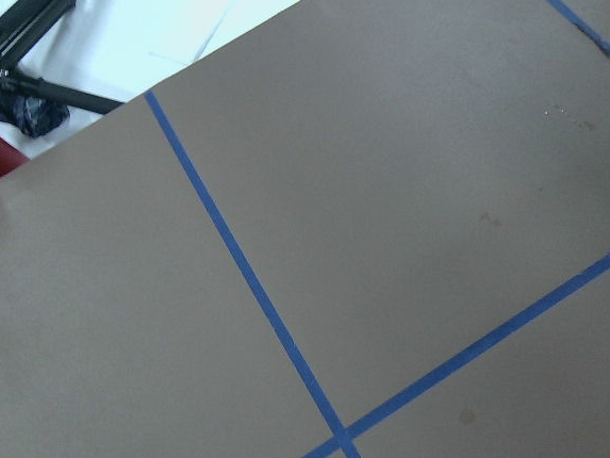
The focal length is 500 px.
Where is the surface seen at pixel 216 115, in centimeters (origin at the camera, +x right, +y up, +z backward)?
(-9.2, 11.8, -51.6)

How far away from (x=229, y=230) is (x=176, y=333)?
0.346 ft

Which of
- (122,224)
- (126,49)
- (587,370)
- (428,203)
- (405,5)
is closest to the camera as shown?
(587,370)

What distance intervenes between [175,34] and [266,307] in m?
0.458

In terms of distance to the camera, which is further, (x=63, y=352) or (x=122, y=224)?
(x=122, y=224)

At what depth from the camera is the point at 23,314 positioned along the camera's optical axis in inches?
18.50

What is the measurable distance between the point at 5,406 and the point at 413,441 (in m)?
0.358

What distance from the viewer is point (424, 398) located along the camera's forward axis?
0.391 metres

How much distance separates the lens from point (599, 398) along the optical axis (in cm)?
37.3

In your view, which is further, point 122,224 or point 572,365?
point 122,224

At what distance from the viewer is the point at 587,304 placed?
1.304 feet

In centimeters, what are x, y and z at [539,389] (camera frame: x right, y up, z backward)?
(18.1, -12.4, -38.1)

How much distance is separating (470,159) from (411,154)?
0.174 ft

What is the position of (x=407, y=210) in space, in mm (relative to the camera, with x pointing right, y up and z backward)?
(93, 17, -449)

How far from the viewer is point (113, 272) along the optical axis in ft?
1.546

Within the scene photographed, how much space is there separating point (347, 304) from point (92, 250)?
0.836 ft

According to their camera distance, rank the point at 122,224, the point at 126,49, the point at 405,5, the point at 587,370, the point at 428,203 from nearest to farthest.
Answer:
the point at 587,370 → the point at 428,203 → the point at 122,224 → the point at 405,5 → the point at 126,49

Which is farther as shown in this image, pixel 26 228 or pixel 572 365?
pixel 26 228

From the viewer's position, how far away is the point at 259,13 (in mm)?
695

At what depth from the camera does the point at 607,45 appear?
47.7cm

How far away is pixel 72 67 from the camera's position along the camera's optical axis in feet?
2.329

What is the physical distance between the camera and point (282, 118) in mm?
503
